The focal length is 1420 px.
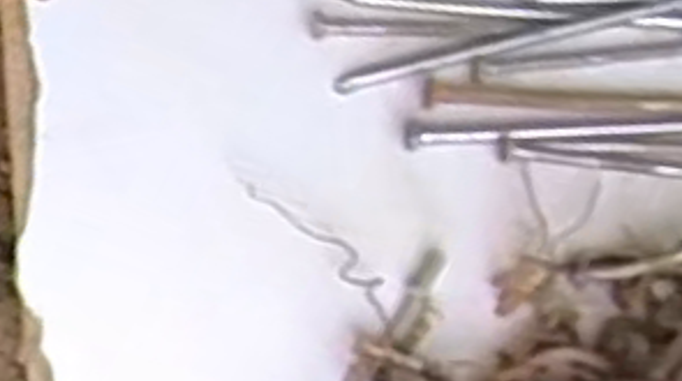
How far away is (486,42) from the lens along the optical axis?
0.406 m

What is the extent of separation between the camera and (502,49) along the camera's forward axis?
1.332ft

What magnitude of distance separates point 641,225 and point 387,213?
0.068 metres

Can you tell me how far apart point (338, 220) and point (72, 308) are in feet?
0.231

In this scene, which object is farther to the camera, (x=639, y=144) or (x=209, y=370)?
(x=639, y=144)

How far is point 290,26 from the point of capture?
15.85 inches

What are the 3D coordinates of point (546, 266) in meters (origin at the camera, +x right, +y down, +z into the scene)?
(0.053, 0.020, 0.368)

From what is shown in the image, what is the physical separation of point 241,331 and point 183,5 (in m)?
0.112

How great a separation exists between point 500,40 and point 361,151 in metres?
0.058

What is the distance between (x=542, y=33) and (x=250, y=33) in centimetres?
8.3

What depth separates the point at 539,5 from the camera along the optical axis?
416 millimetres

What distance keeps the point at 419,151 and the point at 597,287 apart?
0.060 m

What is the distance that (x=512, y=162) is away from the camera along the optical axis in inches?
15.17

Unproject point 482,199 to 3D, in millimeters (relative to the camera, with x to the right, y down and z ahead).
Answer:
(37, 3, 377)

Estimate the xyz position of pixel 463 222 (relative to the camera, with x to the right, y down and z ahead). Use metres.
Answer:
(0.032, 0.008, 0.372)

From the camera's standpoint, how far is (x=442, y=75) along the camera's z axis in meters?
0.398

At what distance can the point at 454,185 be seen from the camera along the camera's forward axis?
14.85 inches

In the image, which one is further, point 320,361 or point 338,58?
point 338,58

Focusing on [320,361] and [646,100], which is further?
[646,100]

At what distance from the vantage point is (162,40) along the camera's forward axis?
406mm

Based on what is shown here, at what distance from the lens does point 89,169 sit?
1.230 ft
